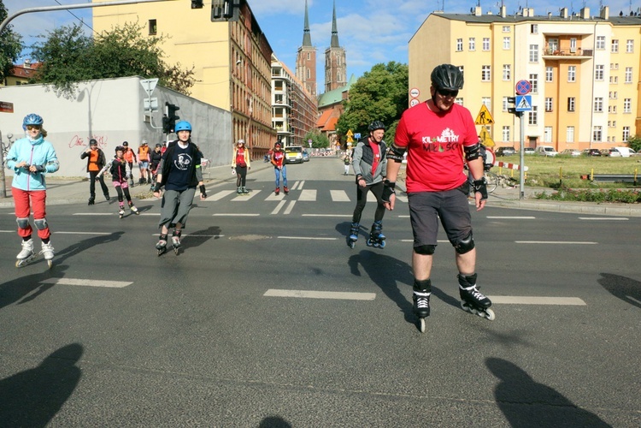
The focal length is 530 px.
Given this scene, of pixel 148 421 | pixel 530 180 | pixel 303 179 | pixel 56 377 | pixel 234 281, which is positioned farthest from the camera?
pixel 303 179

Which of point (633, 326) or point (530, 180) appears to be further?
point (530, 180)

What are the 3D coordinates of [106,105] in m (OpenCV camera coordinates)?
(-11.27, -5.69, 27.80)

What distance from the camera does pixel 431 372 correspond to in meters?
3.37

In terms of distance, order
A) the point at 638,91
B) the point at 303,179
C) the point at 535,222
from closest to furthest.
the point at 535,222, the point at 303,179, the point at 638,91

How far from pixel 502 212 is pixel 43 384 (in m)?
12.2

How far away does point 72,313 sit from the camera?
4.74 meters

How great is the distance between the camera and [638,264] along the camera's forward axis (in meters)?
6.92

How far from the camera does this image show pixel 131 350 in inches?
149

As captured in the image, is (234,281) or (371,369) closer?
(371,369)

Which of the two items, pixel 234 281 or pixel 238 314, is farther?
pixel 234 281

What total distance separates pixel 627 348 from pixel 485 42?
64.6 meters

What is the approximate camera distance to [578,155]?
57344 mm

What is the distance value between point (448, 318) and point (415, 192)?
1.14 m

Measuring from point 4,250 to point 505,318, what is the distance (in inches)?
293

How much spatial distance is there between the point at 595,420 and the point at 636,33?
258 feet

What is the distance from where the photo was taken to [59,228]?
10586 millimetres

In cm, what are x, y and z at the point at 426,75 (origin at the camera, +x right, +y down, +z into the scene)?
(1327, -1721, 6581)

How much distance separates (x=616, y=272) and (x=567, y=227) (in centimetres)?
462

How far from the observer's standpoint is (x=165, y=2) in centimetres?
4681

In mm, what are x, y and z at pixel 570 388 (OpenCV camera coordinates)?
(1479, 1029, 3123)

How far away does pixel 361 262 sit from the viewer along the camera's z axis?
716cm

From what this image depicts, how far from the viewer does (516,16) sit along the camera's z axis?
6538 centimetres
